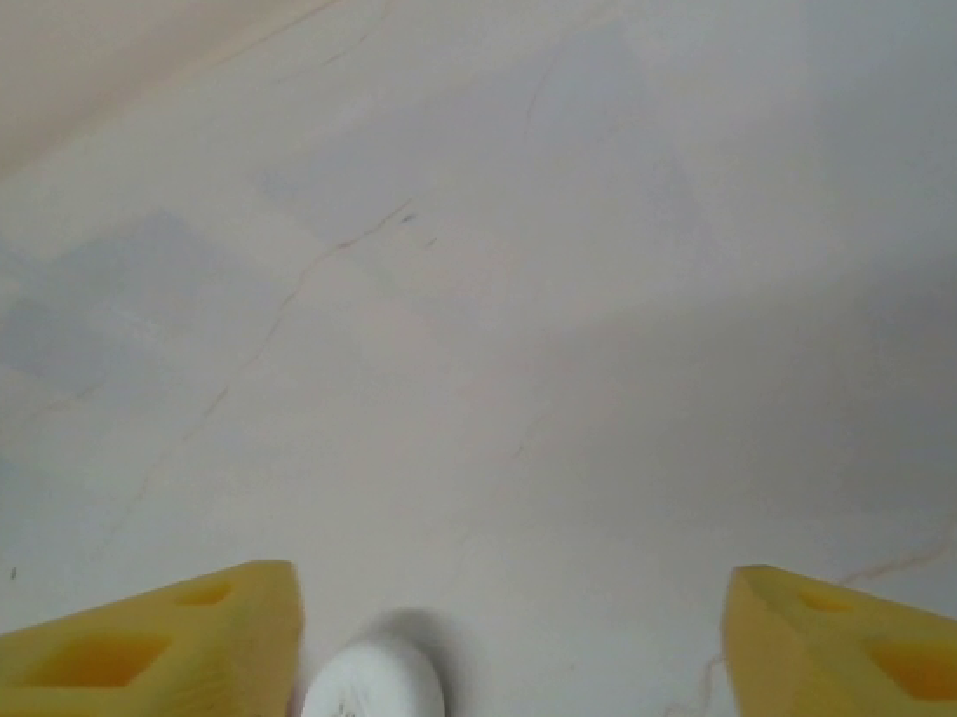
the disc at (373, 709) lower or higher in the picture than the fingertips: lower
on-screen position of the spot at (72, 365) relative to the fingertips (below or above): above
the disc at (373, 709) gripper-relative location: 40 millimeters left / 113 millimeters down / 63 millimeters forward
